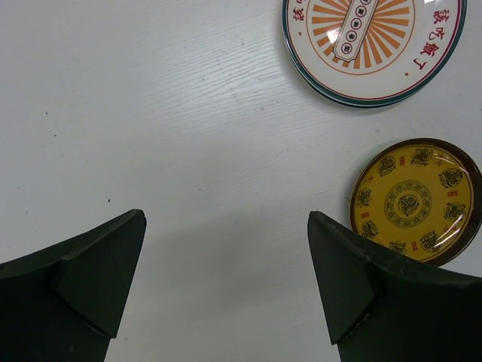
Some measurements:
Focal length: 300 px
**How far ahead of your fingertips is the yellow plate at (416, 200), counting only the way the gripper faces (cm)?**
11.6 centimeters

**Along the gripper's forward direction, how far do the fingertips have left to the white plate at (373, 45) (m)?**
0.223 meters

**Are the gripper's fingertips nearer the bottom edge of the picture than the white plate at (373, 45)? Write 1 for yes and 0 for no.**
1

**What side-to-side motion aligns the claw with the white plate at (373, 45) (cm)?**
right 14.7 centimeters

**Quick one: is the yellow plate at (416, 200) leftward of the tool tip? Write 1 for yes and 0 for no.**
0

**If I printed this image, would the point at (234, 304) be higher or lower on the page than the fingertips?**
lower

